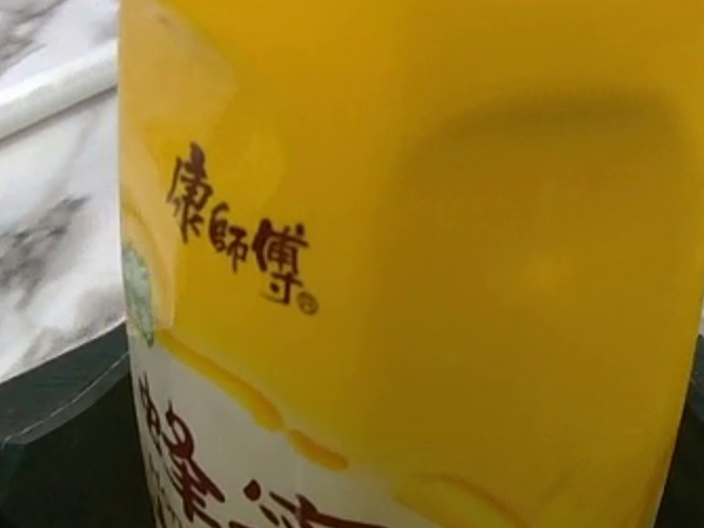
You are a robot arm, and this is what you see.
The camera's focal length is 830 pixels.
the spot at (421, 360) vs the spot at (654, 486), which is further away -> The spot at (654, 486).
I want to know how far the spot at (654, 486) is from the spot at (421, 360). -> The distance is about 0.038 m.
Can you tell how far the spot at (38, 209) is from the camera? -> Its depth is about 0.472 m.
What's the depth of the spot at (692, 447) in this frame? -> It's roughly 0.084 m from the lens.
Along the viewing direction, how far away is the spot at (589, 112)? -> Maybe 0.060 m.
